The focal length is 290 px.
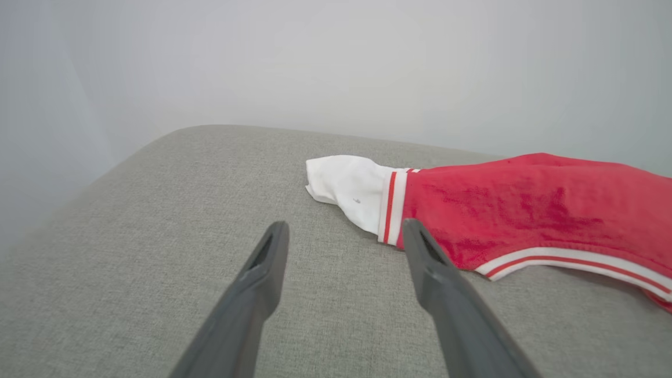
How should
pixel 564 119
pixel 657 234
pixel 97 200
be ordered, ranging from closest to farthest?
pixel 657 234 → pixel 97 200 → pixel 564 119

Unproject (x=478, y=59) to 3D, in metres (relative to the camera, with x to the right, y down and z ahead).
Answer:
(0.251, -0.229, 0.490)

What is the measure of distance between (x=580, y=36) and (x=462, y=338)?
0.612 meters

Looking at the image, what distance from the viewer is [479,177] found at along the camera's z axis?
0.226 m

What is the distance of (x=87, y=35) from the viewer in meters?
0.554

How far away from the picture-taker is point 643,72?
0.461 m

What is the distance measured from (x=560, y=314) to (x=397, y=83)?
44.5 centimetres

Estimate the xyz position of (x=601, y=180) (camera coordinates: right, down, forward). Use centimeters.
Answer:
(21.2, -0.6, 21.5)

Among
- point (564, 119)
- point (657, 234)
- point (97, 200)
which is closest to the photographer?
point (657, 234)

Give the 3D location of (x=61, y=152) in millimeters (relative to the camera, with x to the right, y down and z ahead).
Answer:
(-628, -84, 652)

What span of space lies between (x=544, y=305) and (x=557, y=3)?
0.484m

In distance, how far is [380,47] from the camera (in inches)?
19.72

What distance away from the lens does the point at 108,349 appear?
0.604ft

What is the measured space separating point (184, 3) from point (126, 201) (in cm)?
39.3

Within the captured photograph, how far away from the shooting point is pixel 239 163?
1.196 feet

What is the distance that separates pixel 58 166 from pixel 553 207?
92.3cm

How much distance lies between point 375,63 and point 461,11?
0.529 feet

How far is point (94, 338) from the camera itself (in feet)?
0.621

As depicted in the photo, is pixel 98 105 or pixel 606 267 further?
pixel 98 105

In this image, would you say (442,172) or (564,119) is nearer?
(442,172)

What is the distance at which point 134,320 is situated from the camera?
0.651 ft

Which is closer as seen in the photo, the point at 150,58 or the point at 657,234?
the point at 657,234

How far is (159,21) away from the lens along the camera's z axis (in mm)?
523
